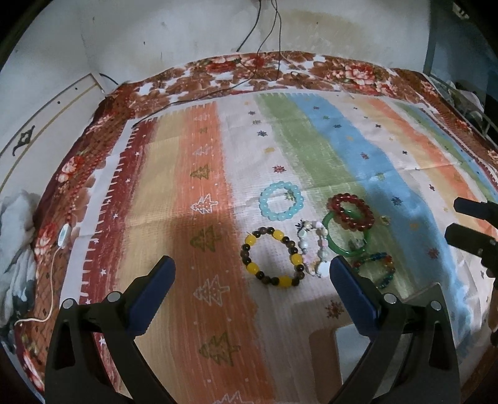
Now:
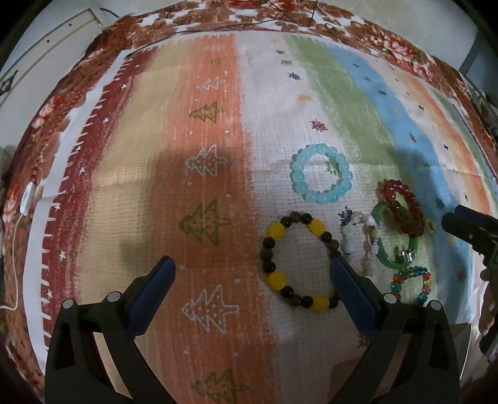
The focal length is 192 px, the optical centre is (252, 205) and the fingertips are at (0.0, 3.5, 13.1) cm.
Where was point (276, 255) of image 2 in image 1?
[252, 254]
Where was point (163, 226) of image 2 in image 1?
[180, 245]
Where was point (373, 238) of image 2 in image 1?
[323, 236]
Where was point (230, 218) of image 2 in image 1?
[221, 235]
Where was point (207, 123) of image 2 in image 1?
[202, 180]
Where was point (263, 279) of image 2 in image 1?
[244, 268]
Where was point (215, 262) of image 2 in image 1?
[213, 261]
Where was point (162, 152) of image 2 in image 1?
[175, 202]
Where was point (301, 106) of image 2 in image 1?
[266, 157]
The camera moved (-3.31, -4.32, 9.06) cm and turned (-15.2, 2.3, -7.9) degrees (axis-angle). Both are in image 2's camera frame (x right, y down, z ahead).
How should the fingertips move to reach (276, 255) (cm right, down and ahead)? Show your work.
Same point in image 1: (252, 254)
Lens distortion: small
Corrected for the turn = (252, 254) rotated by (15.2, -2.3, 7.9) degrees = (241, 201)
Parallax in y = 201 - 255 = -54 px
Pixels from centre = 201 - 205 = -4 px
Depth = (focal length · move down - pixels from centre · move ahead) / parallax = (192 · (-4.32) - (-4) · 9.06) / (-54) = (-829.44 - (-36.24)) / (-54) = -793.2 / (-54) = 14.7 cm
Right of the camera ≈ 2.0 cm
Down from the camera ≈ 4.0 cm
From the fingertips = (right, down, depth) - fingertips = (2.0, 4.0, 14.7) - (0.0, 3.5, 13.1) = (2.0, 0.5, 1.6) cm
Between the fingers? maybe
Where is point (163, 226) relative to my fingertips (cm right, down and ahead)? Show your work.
Same point in image 1: (180, 245)
Lens distortion: small
Corrected for the turn = (180, 245) rotated by (15.2, -2.3, 7.9) degrees = (171, 183)
Parallax in y = 183 - 226 = -43 px
Pixels from centre = 183 - 205 = -22 px
Depth = (focal length · move down - pixels from centre · move ahead) / parallax = (192 · (-4.32) - (-22) · 9.06) / (-43) = (-829.44 - (-199.32)) / (-43) = -630.12 / (-43) = 14.7 cm
Right of the camera ≈ -7.4 cm
Down from the camera ≈ 1.8 cm
From the fingertips = (right, down, depth) - fingertips = (-7.4, 1.8, 14.7) - (0.0, 3.5, 13.1) = (-7.4, -1.7, 1.6) cm
Between the fingers? no
